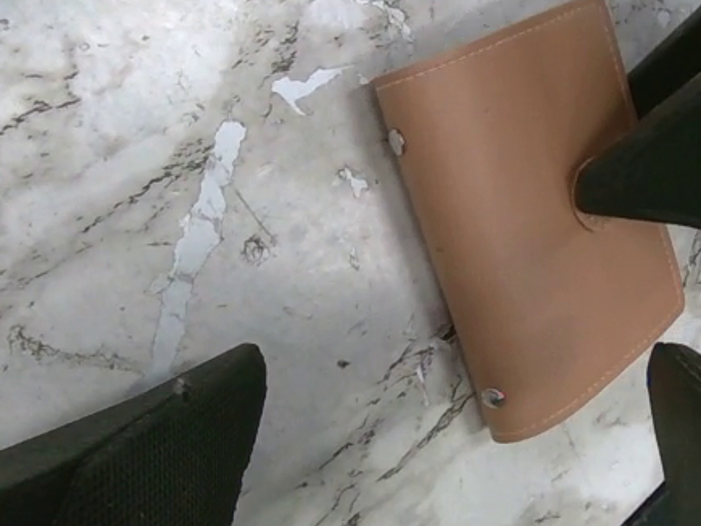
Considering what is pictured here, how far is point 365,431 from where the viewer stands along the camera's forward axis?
18.6 centimetres

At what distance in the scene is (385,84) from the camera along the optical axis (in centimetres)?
16.8

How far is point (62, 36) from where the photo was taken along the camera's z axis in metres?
0.151

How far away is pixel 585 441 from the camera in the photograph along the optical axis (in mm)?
220

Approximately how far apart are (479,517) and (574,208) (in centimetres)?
9.6

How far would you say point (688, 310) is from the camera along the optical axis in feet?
0.777

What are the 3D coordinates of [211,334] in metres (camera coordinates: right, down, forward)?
(-0.030, 0.016, 0.168)

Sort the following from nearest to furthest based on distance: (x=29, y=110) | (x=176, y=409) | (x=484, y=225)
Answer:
1. (x=176, y=409)
2. (x=29, y=110)
3. (x=484, y=225)

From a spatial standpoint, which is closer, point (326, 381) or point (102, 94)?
point (102, 94)

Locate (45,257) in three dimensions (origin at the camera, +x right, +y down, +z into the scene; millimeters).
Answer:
(-59, -1, 153)

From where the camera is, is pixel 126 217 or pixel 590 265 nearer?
pixel 126 217

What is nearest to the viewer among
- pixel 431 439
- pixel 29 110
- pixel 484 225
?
pixel 29 110

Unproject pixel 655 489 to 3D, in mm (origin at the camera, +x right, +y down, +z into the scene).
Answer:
(111, 84, 239)

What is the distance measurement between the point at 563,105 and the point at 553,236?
3.5cm

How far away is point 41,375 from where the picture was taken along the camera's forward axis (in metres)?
0.155

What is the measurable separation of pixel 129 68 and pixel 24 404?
71 millimetres

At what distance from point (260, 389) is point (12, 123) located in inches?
2.76

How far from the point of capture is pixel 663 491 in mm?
240

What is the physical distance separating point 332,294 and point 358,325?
11mm

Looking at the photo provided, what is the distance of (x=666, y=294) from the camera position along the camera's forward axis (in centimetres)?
20.4

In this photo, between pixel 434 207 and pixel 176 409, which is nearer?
pixel 176 409

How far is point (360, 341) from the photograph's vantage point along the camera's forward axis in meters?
0.183

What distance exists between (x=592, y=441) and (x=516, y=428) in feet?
0.161
